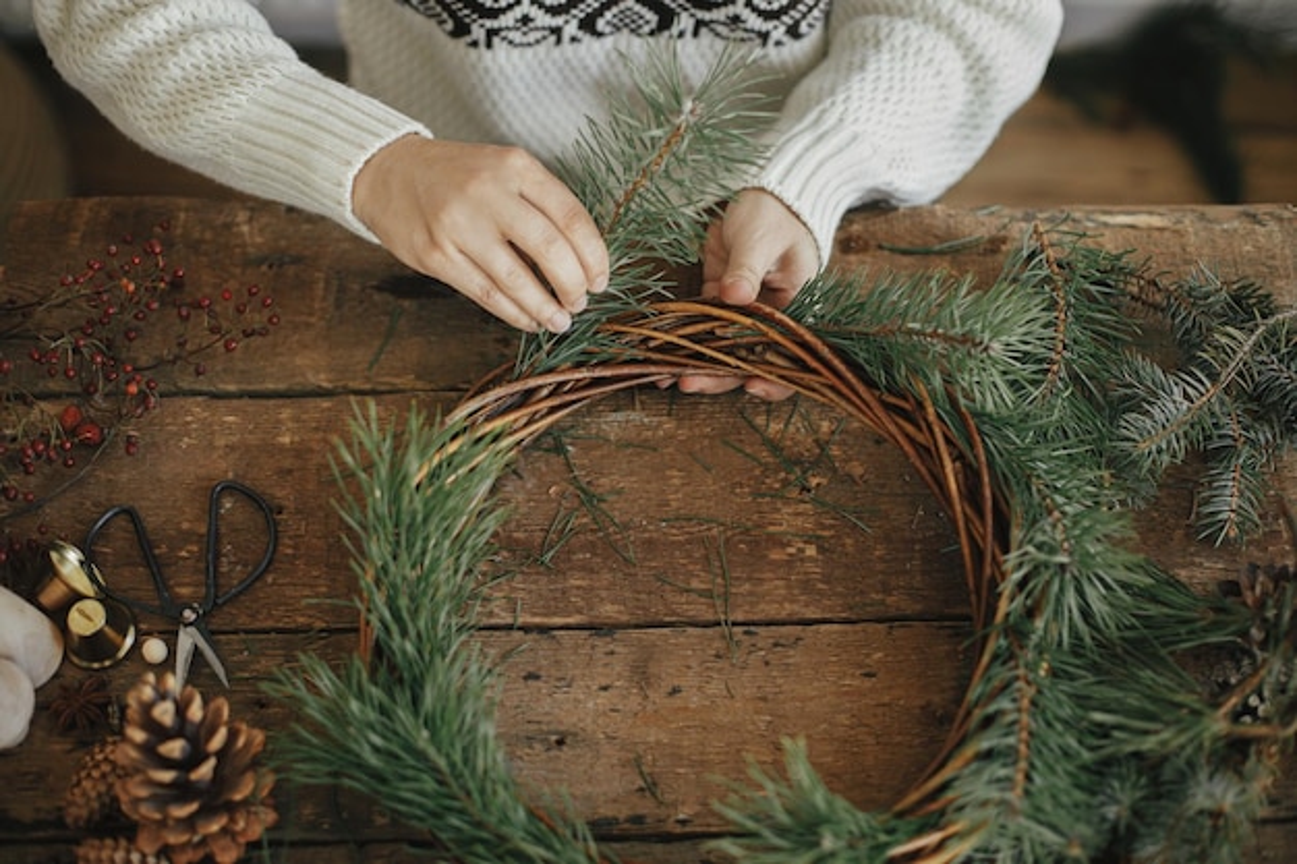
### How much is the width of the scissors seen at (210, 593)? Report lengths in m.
roughly 0.103 m

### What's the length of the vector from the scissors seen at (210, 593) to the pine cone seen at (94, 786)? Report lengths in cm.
roughly 14.3 cm

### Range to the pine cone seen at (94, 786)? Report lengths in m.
roughly 1.026 m

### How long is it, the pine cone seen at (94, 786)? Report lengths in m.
roughly 0.058 m

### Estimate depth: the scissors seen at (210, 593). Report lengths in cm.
roughly 110.8 cm

